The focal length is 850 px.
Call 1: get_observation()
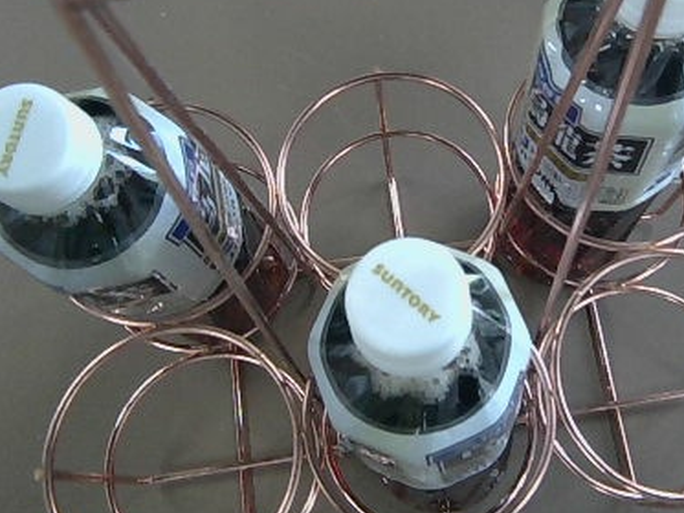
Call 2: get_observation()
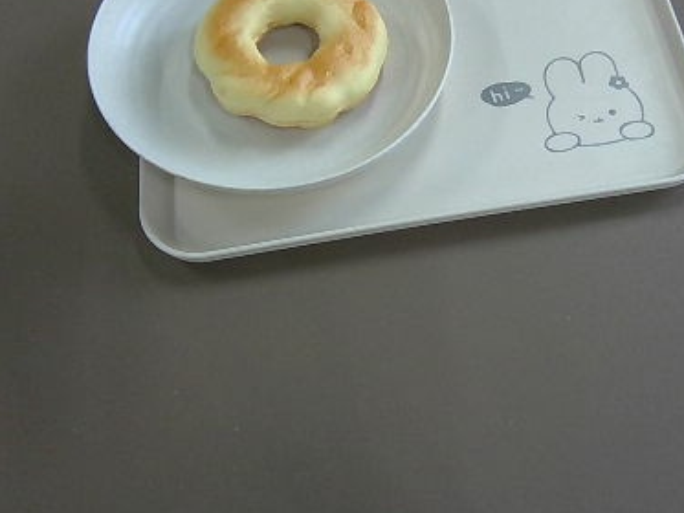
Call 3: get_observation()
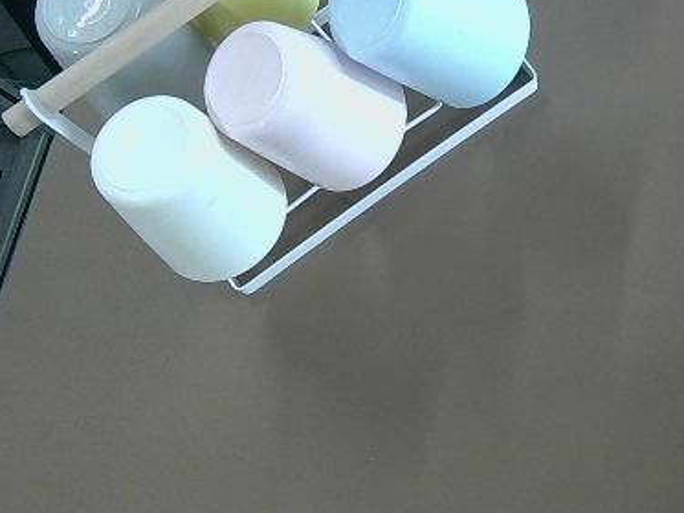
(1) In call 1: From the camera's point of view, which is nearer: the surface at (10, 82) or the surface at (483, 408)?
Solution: The surface at (483, 408).
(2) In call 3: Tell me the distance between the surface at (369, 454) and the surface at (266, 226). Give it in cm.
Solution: ~15.0 cm.
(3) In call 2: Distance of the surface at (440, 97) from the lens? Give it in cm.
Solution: ~47.4 cm.
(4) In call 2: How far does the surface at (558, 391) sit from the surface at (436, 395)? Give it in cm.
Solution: ~5.7 cm.
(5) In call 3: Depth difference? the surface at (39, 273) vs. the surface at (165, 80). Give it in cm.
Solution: ~12.0 cm.
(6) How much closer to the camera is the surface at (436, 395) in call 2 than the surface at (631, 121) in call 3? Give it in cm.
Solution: 9.5 cm.
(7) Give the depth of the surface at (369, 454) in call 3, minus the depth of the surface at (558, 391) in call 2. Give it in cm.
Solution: 10.0 cm.
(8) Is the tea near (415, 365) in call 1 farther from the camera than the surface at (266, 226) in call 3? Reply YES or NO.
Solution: NO.
